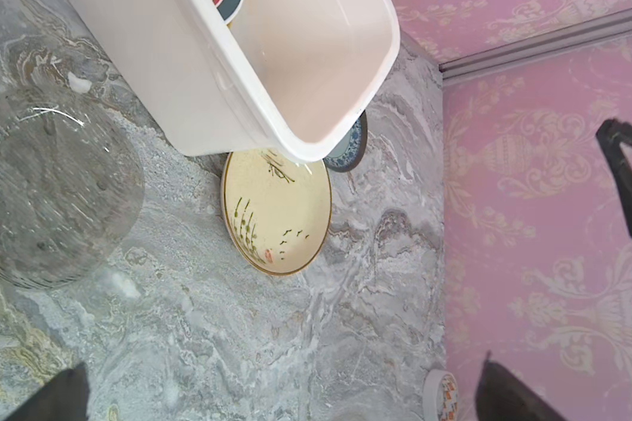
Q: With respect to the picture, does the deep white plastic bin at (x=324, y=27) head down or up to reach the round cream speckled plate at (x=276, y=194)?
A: down
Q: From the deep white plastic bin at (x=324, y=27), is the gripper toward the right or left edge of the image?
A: left
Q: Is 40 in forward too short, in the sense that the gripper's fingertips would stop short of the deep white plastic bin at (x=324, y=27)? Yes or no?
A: no
